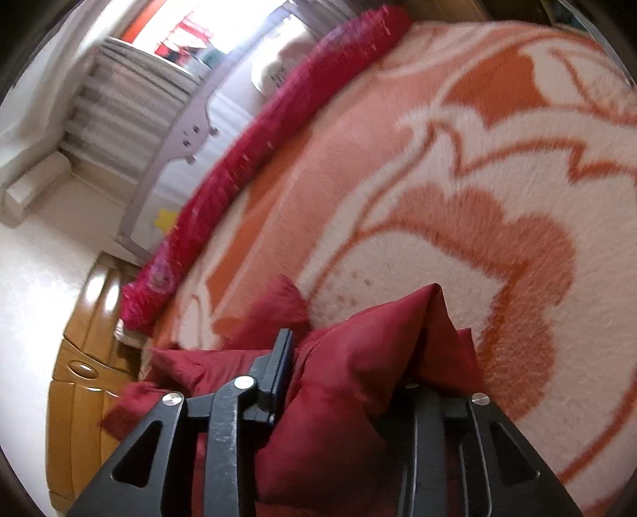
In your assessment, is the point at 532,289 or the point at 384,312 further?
the point at 532,289

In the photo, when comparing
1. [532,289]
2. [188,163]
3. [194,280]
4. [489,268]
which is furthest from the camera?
[188,163]

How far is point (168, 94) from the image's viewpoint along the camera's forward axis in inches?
47.67

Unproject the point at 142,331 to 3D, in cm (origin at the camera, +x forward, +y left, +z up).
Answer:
(100.0, 94.4, -30.4)

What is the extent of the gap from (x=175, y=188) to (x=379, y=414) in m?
1.550

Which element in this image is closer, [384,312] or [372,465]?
[372,465]

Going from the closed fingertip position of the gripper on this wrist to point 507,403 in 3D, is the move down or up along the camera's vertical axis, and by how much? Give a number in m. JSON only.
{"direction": "down", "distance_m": 0.046}

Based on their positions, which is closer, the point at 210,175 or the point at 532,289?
the point at 532,289

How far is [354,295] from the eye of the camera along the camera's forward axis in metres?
0.238

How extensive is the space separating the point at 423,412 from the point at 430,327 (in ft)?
0.121

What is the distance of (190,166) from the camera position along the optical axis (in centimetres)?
114.8

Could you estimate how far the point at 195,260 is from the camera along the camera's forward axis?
32.02 inches

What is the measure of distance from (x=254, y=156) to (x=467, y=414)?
755 mm

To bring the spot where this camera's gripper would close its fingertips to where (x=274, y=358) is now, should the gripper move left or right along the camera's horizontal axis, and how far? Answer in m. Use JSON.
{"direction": "left", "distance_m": 0.021}

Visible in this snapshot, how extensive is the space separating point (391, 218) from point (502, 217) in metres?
0.115

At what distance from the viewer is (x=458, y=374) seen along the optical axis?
0.299ft

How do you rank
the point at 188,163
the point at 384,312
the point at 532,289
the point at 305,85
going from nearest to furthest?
1. the point at 384,312
2. the point at 532,289
3. the point at 305,85
4. the point at 188,163

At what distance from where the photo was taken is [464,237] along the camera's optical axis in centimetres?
17.7

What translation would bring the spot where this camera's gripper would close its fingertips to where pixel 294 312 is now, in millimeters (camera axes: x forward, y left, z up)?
(115, 30, -3)

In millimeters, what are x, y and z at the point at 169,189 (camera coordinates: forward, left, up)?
(1203, 920, 499)

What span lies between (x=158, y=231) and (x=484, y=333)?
5.796 feet

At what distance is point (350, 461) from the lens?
6.1 centimetres

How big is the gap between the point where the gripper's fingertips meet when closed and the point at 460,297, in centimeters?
10.9

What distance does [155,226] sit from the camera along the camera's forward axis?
1.336 m

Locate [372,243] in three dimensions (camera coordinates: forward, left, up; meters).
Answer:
(0.250, -0.051, 0.031)

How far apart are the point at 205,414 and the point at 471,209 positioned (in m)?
0.229

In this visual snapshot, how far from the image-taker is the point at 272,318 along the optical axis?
24.3cm
